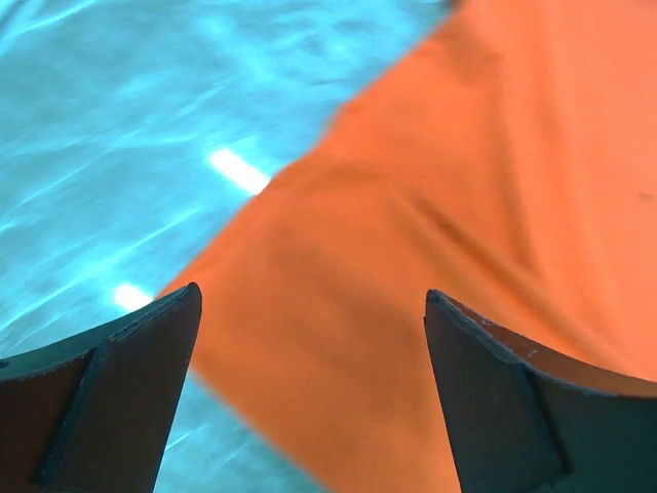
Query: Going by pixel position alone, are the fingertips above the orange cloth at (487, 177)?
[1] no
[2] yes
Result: 1
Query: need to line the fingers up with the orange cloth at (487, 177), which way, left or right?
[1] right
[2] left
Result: 1
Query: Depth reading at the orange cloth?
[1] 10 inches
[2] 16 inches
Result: 1
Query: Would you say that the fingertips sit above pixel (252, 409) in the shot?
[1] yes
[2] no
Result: 1
